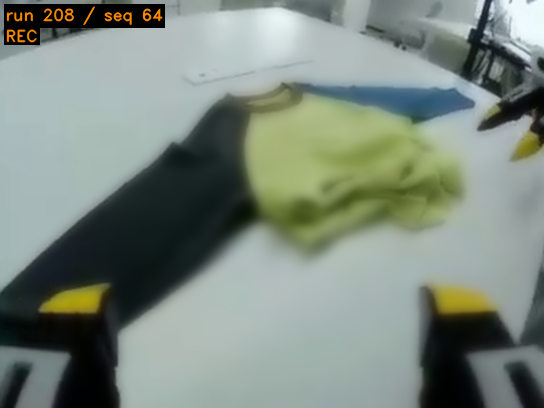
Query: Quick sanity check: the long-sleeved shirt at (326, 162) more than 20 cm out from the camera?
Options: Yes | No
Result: Yes
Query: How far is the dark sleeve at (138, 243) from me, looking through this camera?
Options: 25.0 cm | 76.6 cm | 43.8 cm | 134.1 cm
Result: 25.0 cm
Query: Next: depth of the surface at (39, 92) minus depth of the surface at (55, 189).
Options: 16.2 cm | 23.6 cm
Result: 16.2 cm
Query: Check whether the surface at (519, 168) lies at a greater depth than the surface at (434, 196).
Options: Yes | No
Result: Yes
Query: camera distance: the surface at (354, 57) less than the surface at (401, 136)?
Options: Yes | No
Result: No
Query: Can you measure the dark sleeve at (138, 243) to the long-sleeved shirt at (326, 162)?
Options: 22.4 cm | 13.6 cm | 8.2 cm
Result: 22.4 cm
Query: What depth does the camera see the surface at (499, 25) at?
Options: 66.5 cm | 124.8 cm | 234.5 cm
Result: 66.5 cm
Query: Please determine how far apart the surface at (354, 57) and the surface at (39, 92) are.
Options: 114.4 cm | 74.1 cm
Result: 74.1 cm
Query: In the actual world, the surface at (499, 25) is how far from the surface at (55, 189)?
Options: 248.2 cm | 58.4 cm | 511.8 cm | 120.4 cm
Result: 120.4 cm
